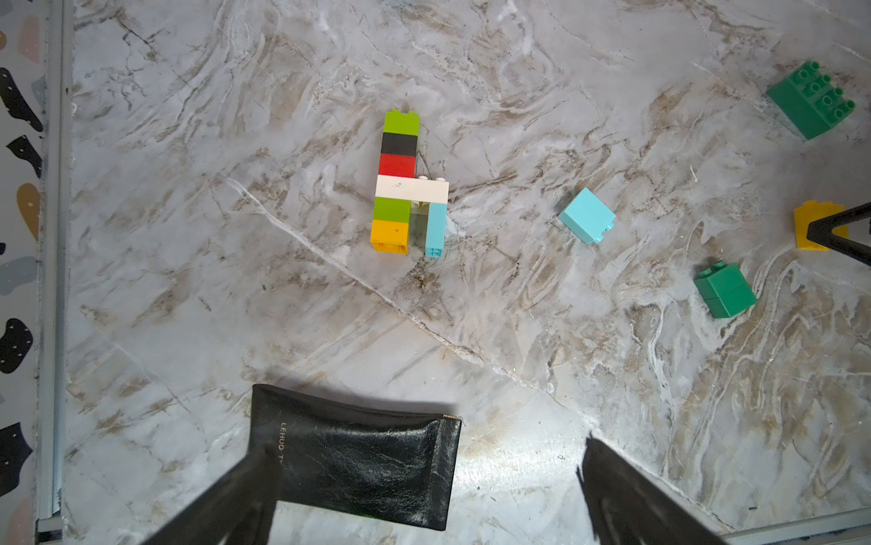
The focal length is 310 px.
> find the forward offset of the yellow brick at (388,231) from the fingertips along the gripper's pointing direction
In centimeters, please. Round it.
About 19 cm along the axis.
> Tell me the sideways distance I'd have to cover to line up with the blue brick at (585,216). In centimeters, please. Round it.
Something like 15 cm to the right.
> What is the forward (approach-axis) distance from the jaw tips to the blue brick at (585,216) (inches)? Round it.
9 in.
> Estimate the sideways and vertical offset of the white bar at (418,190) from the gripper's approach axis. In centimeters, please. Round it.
You'd move 1 cm to the left and 3 cm up.
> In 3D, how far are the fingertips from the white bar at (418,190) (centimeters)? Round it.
About 22 cm from the white bar at (418,190).
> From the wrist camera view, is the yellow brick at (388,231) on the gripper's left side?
Yes.
